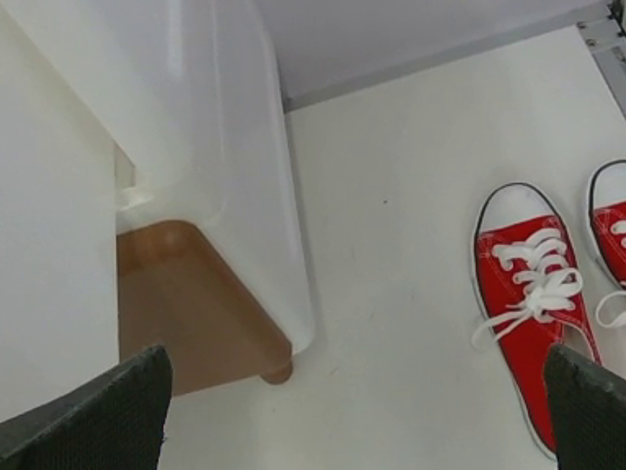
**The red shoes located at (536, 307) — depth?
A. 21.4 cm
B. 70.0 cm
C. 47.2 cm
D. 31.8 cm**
C

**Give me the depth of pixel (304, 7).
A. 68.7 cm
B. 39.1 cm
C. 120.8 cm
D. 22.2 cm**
A

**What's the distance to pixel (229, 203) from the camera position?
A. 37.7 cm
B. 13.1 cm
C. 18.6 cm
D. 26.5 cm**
A

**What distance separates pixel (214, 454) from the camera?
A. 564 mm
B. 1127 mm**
A

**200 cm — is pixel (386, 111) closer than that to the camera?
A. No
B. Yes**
B

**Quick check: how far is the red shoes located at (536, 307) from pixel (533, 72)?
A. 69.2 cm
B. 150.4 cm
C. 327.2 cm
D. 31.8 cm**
D

